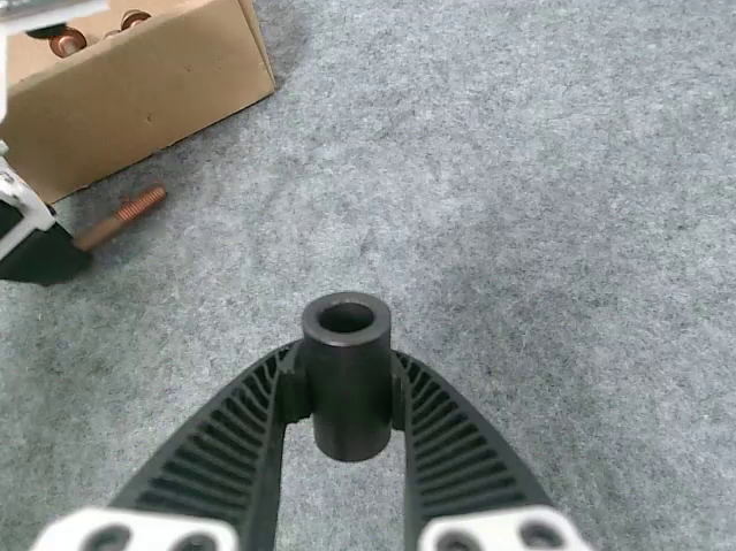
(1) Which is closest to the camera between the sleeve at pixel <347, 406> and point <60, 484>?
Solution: Going with the sleeve at pixel <347, 406>.
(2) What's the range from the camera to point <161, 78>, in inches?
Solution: Maybe 10.2 in.
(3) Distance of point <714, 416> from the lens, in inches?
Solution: I'd estimate 8.0 in.
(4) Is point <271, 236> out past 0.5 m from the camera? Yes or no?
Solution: no
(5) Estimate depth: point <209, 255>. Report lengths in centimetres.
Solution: 26.4 cm or so.
